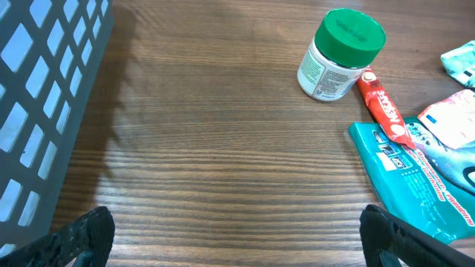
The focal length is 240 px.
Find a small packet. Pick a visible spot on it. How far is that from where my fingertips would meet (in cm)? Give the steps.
Where the fingertips would meet: at (236, 219), depth ≈ 9.5 cm
Small packet: at (378, 101), depth ≈ 29.0 cm
Ahead = object depth - fingertip depth = 29.0 - 9.5 = 19.5 cm
Right of the fingertips ≈ 17.1 cm
Down from the fingertips ≈ -7.3 cm
Straight-line distance = sqrt(ahead^2 + right^2 + down^2) = sqrt(19.5^2 + 17.1^2 + (-7.3)^2) = 26.9 cm
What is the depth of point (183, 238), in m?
0.202
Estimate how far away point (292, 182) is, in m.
0.240
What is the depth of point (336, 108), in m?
0.296
